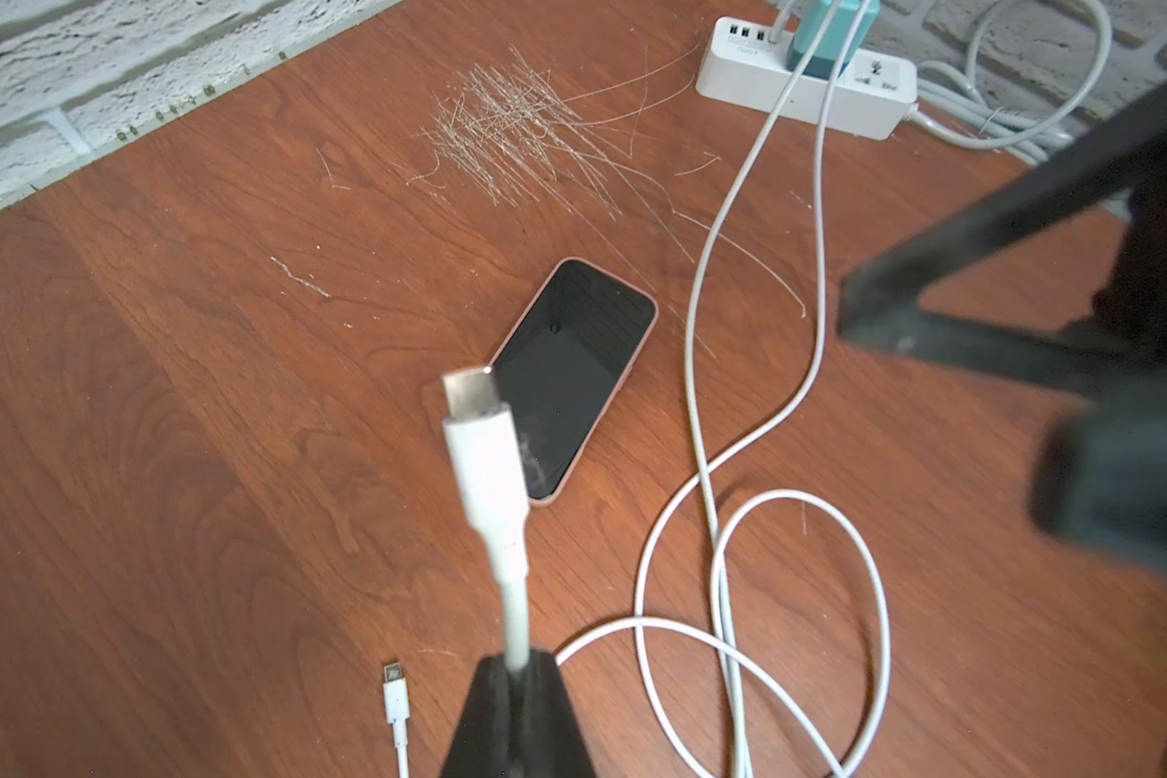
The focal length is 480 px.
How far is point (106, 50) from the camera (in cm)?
33.6
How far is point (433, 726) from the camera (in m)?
0.227
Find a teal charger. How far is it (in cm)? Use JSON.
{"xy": [821, 64], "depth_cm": 35.1}
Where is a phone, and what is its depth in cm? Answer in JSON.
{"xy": [570, 348], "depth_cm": 29.9}
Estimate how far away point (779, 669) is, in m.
0.240
